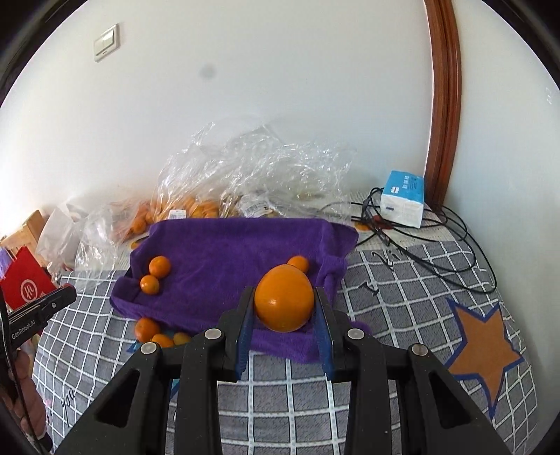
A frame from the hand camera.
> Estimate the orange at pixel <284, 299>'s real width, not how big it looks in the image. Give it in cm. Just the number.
3.3
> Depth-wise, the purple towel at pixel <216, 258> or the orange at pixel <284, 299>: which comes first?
orange
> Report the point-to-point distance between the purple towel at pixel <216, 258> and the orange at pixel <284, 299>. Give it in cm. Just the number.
27.0
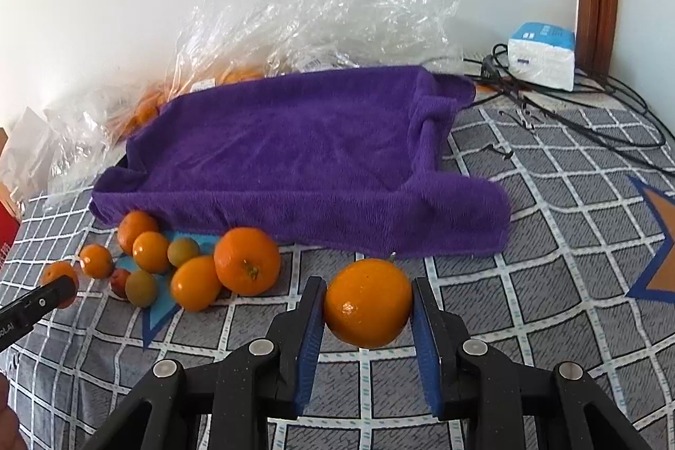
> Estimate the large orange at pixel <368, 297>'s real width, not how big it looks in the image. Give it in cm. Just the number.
2.8
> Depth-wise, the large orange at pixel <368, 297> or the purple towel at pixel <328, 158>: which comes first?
large orange
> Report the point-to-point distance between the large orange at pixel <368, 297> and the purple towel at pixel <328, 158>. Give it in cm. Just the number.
18.8
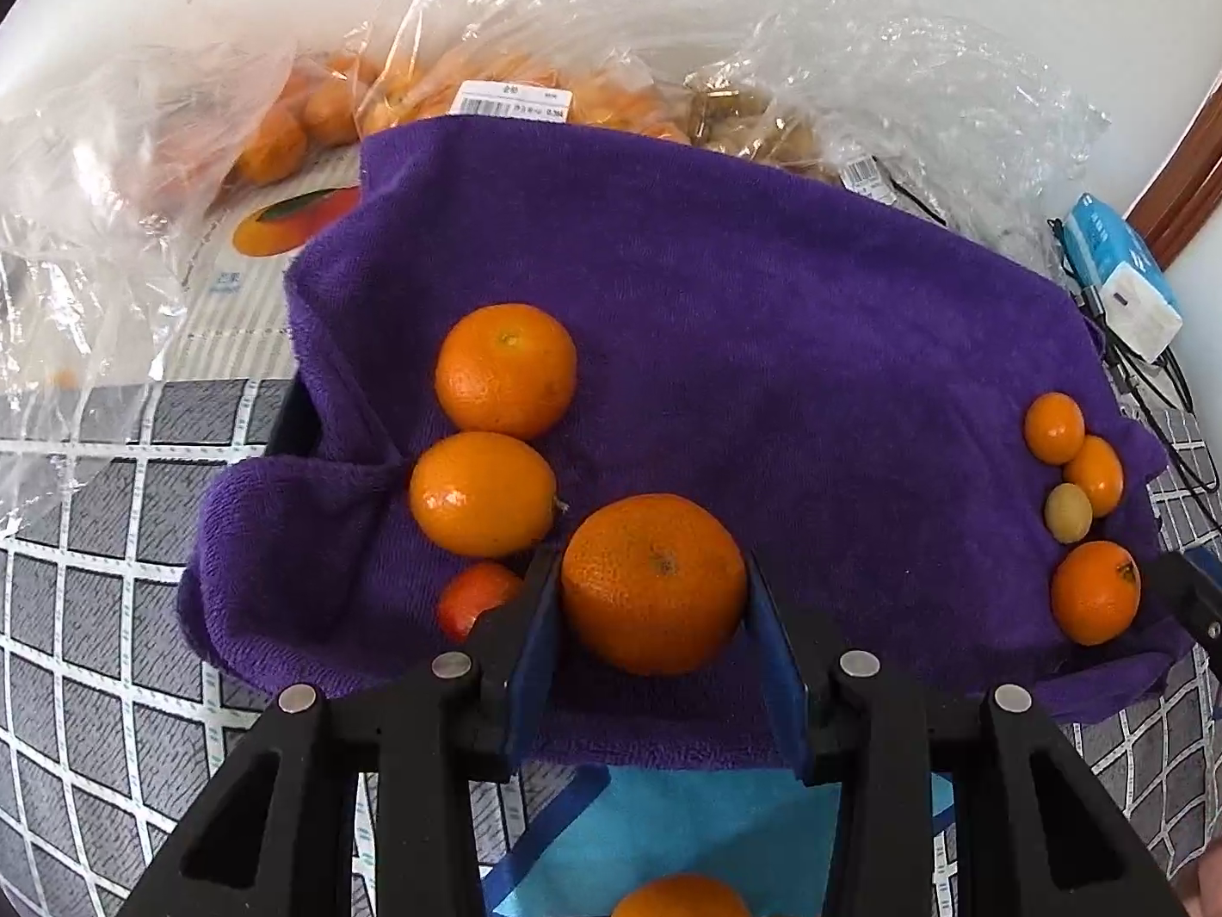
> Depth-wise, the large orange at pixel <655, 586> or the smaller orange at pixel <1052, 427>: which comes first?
large orange
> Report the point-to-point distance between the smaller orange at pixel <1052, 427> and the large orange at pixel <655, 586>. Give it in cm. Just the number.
19.3
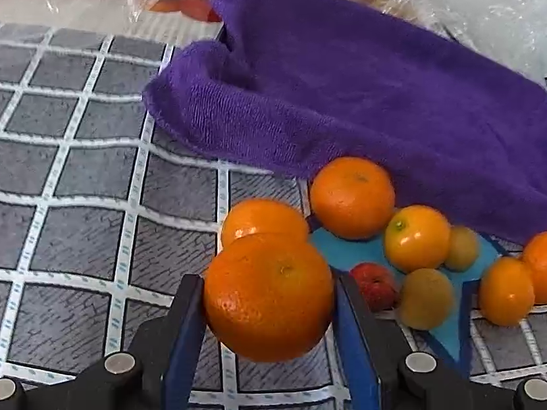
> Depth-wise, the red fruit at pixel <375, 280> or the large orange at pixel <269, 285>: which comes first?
large orange
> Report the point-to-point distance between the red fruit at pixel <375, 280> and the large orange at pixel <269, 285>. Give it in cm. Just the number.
7.5
